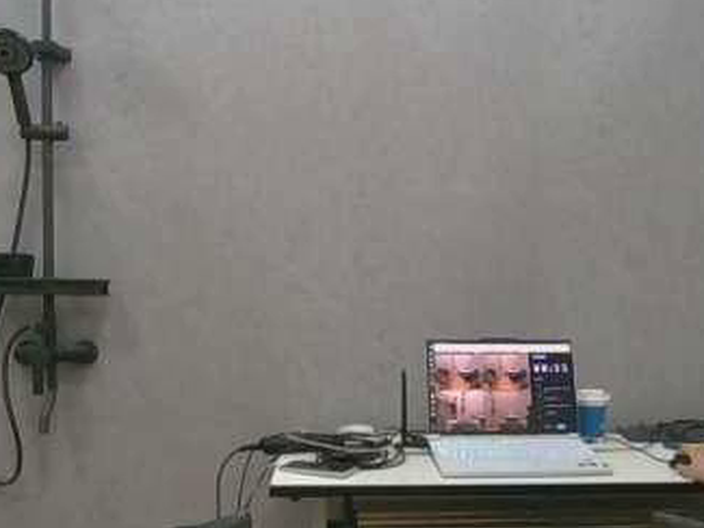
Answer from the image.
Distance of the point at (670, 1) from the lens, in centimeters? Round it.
Maybe 216 cm.

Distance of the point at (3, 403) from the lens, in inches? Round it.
Around 84 in.

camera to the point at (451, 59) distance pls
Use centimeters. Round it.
215 cm, roughly.

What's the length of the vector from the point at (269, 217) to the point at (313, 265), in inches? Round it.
It's about 6 in.

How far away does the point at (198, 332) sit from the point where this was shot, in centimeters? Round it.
Estimated at 214 cm.

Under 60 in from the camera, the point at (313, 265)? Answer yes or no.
no

